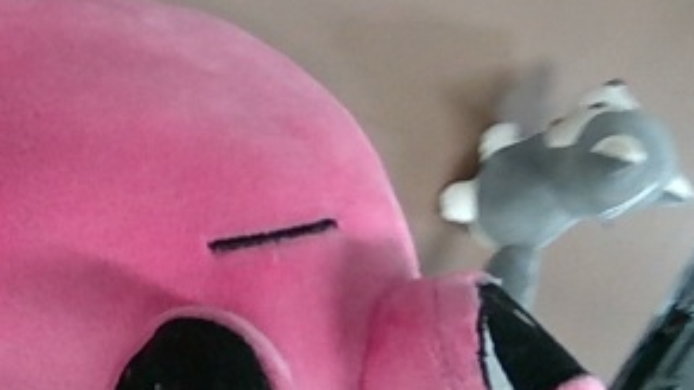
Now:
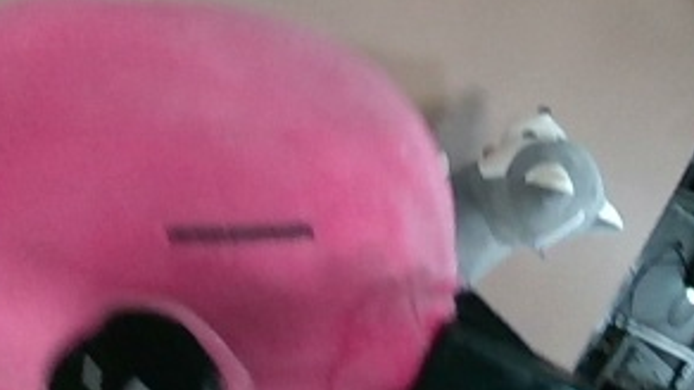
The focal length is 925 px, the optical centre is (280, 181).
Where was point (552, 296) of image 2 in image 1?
[617, 271]
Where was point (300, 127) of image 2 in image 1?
moved
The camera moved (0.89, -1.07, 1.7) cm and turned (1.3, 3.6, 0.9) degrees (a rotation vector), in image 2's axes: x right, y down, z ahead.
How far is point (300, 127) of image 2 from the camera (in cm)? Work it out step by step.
Match in image 1: it moved, so can't triangulate
Estimated depth: about 26.7 cm
